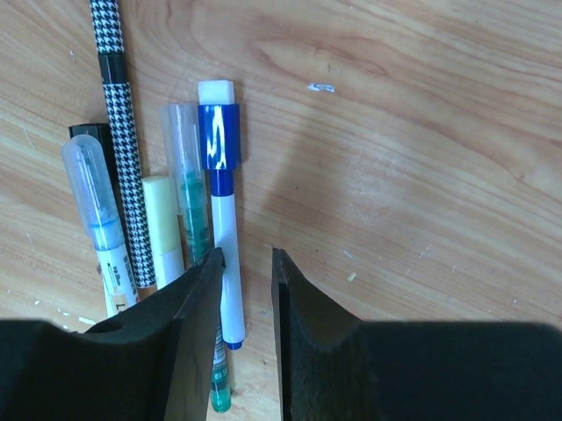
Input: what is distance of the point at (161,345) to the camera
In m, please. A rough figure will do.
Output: 0.06 m
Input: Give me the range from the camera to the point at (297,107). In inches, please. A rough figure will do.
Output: 6 in
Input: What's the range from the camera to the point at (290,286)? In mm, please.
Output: 102 mm
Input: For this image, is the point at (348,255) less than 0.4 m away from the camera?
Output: yes
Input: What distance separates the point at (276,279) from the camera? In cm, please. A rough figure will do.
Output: 12 cm
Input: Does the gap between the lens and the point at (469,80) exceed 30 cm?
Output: no
